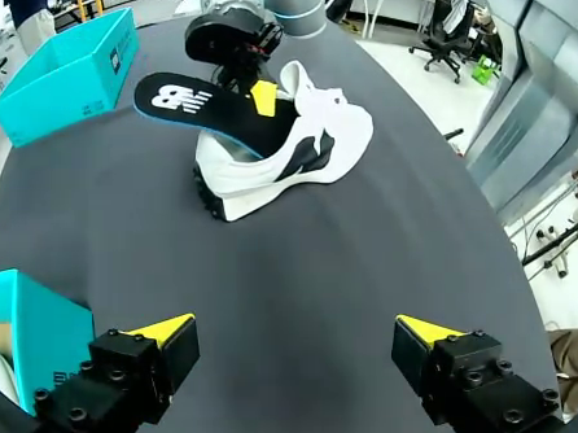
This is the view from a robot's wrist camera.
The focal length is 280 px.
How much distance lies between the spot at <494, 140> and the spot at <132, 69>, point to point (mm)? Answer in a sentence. The 3D distance between the spot at <494, 140> and the spot at <132, 69> comes to 987 millimetres.
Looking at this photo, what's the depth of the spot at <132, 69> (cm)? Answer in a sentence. The distance from the camera to the spot at <132, 69> is 53.9 centimetres.
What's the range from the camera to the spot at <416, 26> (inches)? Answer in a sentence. The camera sees the spot at <416, 26> at a depth of 123.5 inches.
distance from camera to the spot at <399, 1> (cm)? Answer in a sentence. The spot at <399, 1> has a depth from the camera of 273.4 centimetres.
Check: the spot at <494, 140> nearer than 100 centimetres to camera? Yes
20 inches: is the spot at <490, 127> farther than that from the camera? Yes
